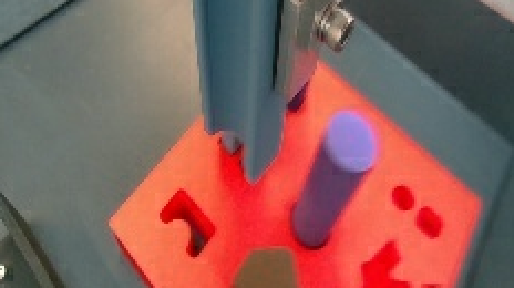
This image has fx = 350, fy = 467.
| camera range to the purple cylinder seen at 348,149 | 20 cm |
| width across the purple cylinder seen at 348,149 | 3 cm |
